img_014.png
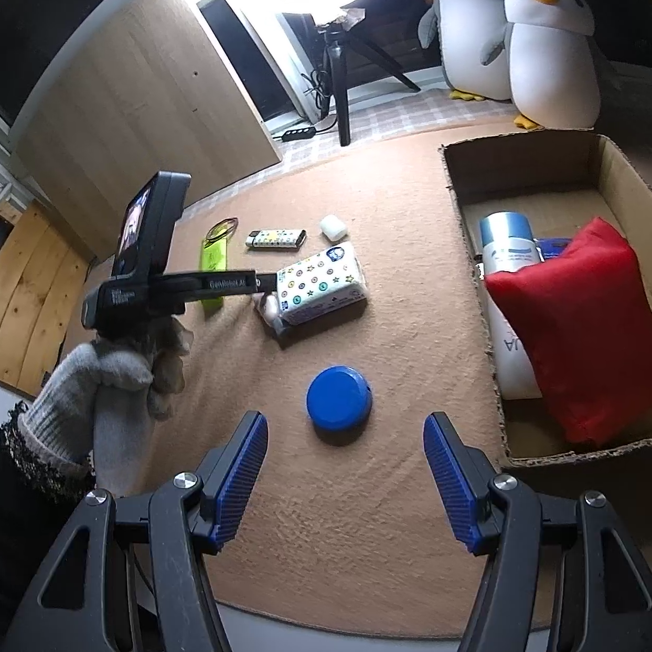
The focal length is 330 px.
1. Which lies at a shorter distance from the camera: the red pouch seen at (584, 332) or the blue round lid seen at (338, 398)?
The red pouch.
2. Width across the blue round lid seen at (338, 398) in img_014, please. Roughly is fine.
2 in.
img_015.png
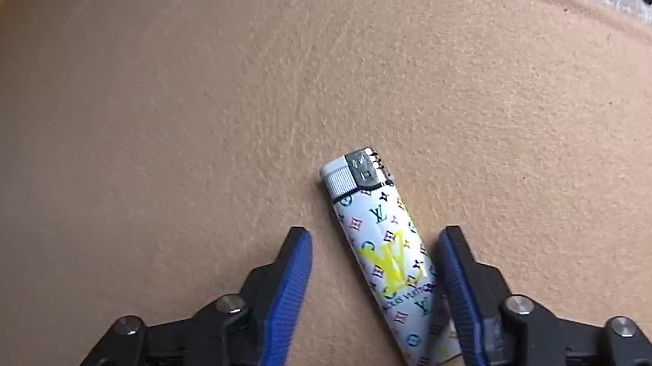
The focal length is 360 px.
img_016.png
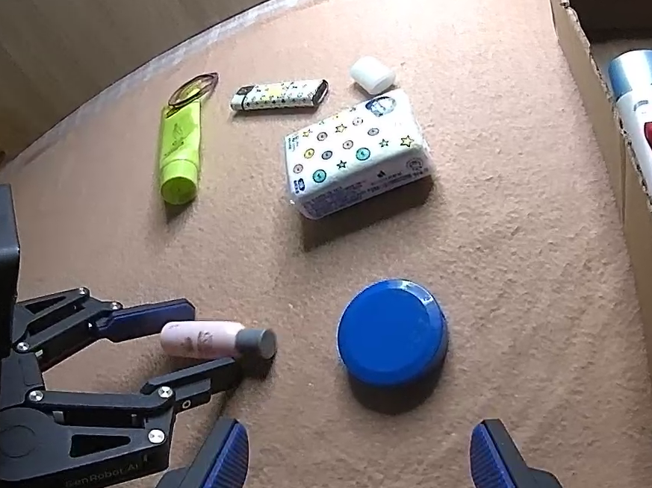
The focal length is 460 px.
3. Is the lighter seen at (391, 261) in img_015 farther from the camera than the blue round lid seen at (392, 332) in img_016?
No.
